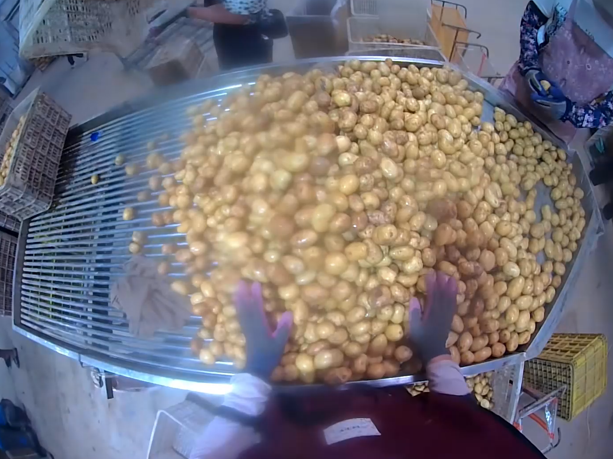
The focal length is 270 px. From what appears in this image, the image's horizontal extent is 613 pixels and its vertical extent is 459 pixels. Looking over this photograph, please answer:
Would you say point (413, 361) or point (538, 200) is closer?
point (413, 361)

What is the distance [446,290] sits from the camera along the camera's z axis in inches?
19.35

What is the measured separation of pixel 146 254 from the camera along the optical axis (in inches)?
26.16

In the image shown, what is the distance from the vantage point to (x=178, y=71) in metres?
1.495

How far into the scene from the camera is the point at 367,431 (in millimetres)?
245

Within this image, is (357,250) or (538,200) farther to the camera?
(538,200)

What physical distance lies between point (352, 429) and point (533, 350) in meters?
0.533

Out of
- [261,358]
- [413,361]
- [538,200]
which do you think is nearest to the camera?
[261,358]

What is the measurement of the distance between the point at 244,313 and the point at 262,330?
2.01 inches

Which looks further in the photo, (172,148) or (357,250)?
(172,148)

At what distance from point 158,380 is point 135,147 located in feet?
2.426

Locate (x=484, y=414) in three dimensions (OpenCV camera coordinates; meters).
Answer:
(0.209, 0.219, 0.212)

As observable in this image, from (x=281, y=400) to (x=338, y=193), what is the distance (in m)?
0.414

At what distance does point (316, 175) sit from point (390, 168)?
0.492 ft

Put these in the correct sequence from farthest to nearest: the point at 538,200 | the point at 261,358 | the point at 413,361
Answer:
the point at 538,200 > the point at 413,361 > the point at 261,358

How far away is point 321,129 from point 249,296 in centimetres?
34.8

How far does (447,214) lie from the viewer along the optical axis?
1.752ft

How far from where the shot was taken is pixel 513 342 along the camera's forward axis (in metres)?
0.469

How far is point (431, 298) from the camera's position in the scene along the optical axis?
48.9 cm

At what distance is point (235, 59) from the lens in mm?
1010

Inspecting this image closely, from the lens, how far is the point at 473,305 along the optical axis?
0.508 m

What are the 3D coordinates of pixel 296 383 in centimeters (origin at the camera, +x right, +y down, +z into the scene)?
(-2.3, 33.2, 52.0)

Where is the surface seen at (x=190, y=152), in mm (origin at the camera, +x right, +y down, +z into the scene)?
(-348, -230, 739)
